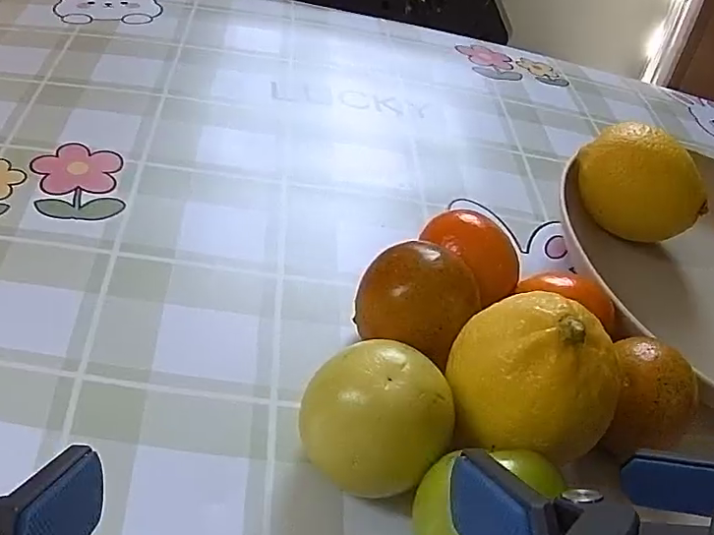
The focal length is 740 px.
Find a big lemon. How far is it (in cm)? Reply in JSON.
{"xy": [532, 370], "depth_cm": 19.3}
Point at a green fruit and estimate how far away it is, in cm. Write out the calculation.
Position in the image: (379, 405)
Edges: (326, 474), (426, 357)
Size in the image = √((426 − 326)² + (474 − 357)²) = 154 px
True size ≈ 4.4 cm
Depth = focal length × true size ÷ size in the image = 740 × 4.4 ÷ 154 = 21.1 cm
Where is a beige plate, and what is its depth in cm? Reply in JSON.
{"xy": [684, 290], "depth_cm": 31.2}
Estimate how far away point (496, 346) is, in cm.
20.0
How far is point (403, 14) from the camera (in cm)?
109.9
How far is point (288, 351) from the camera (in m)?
0.26
